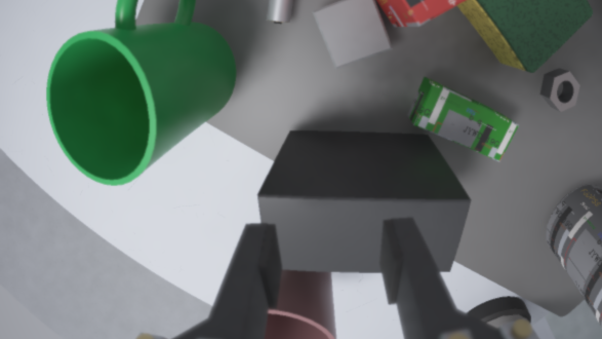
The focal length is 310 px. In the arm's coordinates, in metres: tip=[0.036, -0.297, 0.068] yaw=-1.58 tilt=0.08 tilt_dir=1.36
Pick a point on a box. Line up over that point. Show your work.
Box: at (354, 195)
Going straight down, the gripper lands at: (339, 127)
Offset right in the picture ~ 0.009 m
Offset up in the picture ~ -0.003 m
Picture right, in the arm's axes = (cos(yaw), sin(yaw)) = (cos(-1.58), sin(-1.58)) = (-0.009, -1.000)
Picture up, in the arm's axes = (-sin(yaw), cos(yaw)) = (1.000, -0.009)
Move = offset right * picture right + offset up * picture up = 0.009 * (-0.009, -1.000) + (-0.003) * (1.000, -0.009) = (-0.003, -0.009) m
Goal = tip + move = (0.036, -0.297) + (-0.003, -0.009) = (0.033, -0.306) m
Distance to move = sqrt((-0.003)**2 + (-0.009)**2) = 0.009 m
Lined up to begin with (within 0.02 m)? 0.009 < 0.02, so yes
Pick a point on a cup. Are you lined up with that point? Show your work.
Cup: at (296, 335)
Going straight down, the gripper lands at: (339, 127)
Offset right in the picture ~ -0.029 m
Offset up in the picture ~ -0.126 m
Picture right, in the arm's axes = (cos(yaw), sin(yaw)) = (cos(-1.58), sin(-1.58)) = (-0.009, -1.000)
Picture up, in the arm's axes = (-sin(yaw), cos(yaw)) = (1.000, -0.009)
Move = offset right * picture right + offset up * picture up = -0.029 * (-0.009, -1.000) + (-0.126) * (1.000, -0.009) = (-0.126, 0.030) m
Goal = tip + move = (0.036, -0.297) + (-0.126, 0.030) = (-0.090, -0.267) m
Distance to move = sqrt((-0.126)**2 + 0.030**2) = 0.130 m
Lined up (within 0.02 m)? 0.130 >= 0.02, so no
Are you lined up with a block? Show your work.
Block: at (353, 29)
Going straight down, the gripper lands at: (339, 127)
Offset right in the picture ~ 0.009 m
Offset up in the picture ~ 0.063 m
Picture right, in the arm's axes = (cos(yaw), sin(yaw)) = (cos(-1.58), sin(-1.58)) = (-0.009, -1.000)
Picture up, in the arm's axes = (-sin(yaw), cos(yaw)) = (1.000, -0.009)
Move = offset right * picture right + offset up * picture up = 0.009 * (-0.009, -1.000) + 0.063 * (1.000, -0.009) = (0.063, -0.010) m
Goal = tip + move = (0.036, -0.297) + (0.063, -0.010) = (0.099, -0.307) m
Distance to move = sqrt(0.063**2 + (-0.010)**2) = 0.064 m
Lined up (within 0.02 m)? 0.064 >= 0.02, so no
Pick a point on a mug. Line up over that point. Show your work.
Mug: at (113, 92)
Going straight down, the gripper lands at: (339, 127)
Offset right in the picture ~ -0.132 m
Offset up in the picture ~ 0.043 m
Picture right, in the arm's axes = (cos(yaw), sin(yaw)) = (cos(-1.58), sin(-1.58)) = (-0.009, -1.000)
Picture up, in the arm's axes = (-sin(yaw), cos(yaw)) = (1.000, -0.009)
Move = offset right * picture right + offset up * picture up = -0.132 * (-0.009, -1.000) + 0.043 * (1.000, -0.009) = (0.044, 0.132) m
Goal = tip + move = (0.036, -0.297) + (0.044, 0.132) = (0.080, -0.165) m
Distance to move = sqrt(0.044**2 + 0.132**2) = 0.139 m
Lined up to begin with (within 0.02 m)? 0.139 >= 0.02, so no
